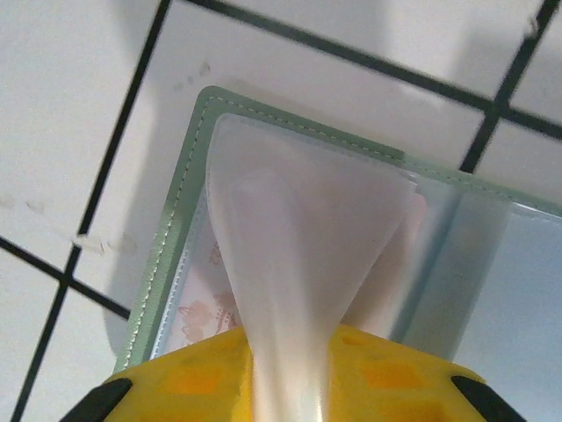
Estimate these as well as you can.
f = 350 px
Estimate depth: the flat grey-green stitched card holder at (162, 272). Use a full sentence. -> The flat grey-green stitched card holder at (162, 272) has a depth from the camera of 10.8 cm.
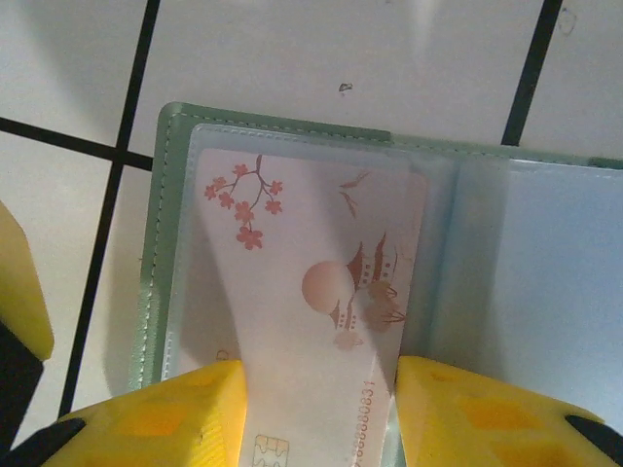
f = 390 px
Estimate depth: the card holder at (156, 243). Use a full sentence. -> The card holder at (156, 243) has a depth from the camera of 10.7 cm.
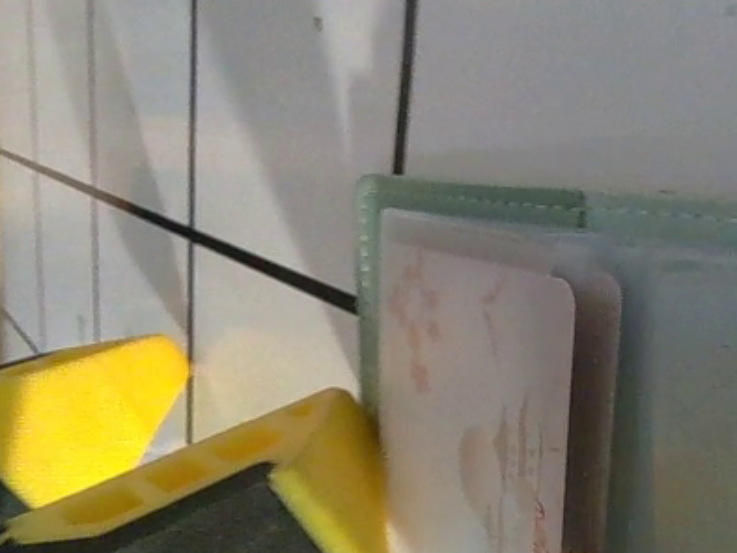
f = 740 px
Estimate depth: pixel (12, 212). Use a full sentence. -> Pixel (12, 212) has a depth from the camera of 45.0 cm.
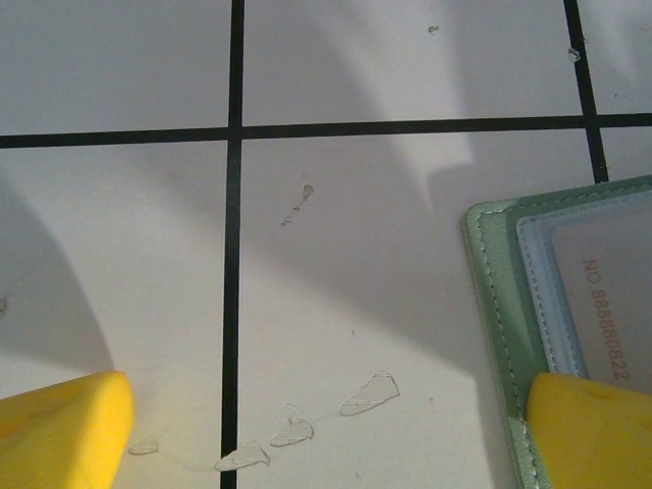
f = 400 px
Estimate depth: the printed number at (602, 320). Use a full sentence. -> The printed number at (602, 320) has a depth from the camera of 9.4 cm.
